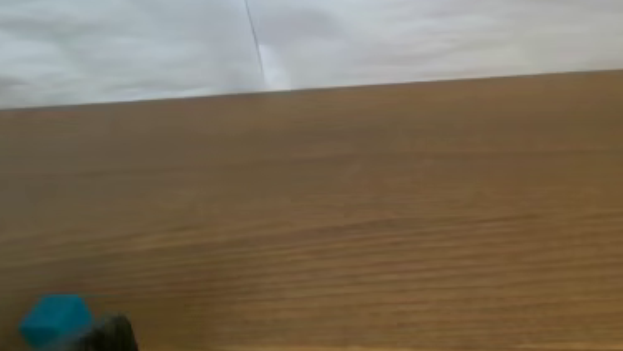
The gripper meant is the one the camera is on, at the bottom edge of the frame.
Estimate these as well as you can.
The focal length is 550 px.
What is the projected distance from the fingertips to the blue cube along the approach direction?
Options: 36.2 centimetres | 17.4 centimetres | 156.0 centimetres | 75.1 centimetres
17.4 centimetres

left/right distance from the fingertips to the blue cube
Options: right by 21.0 centimetres | left by 21.0 centimetres
left by 21.0 centimetres

